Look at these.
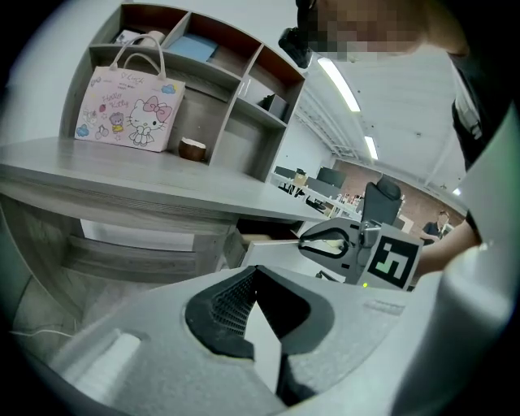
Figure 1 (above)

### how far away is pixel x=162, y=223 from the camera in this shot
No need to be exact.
about 6 inches

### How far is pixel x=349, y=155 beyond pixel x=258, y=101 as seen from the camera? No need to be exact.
about 143 inches

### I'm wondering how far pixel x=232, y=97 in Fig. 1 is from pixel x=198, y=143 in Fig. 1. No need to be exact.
about 8 inches

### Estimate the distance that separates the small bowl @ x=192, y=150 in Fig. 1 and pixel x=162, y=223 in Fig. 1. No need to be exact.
about 12 inches

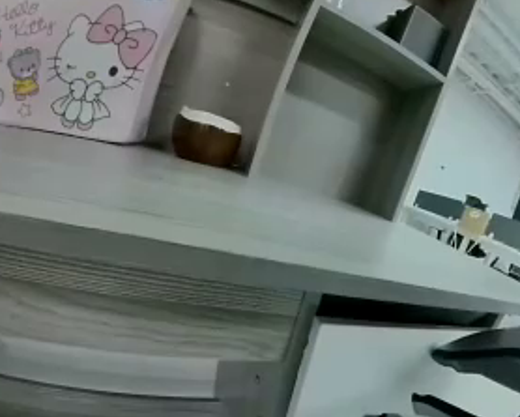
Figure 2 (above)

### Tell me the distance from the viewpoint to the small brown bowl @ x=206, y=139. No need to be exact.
about 17 inches

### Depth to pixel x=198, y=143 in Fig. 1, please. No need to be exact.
about 15 inches

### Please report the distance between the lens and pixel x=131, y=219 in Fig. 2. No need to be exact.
about 5 inches

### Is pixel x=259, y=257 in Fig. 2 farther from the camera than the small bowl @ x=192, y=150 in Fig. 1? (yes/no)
no

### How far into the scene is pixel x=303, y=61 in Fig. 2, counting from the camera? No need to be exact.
about 21 inches

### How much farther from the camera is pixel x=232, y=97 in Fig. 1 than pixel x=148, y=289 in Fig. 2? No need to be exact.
8 inches

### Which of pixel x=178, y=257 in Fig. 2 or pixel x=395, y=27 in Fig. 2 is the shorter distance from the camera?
pixel x=178, y=257 in Fig. 2

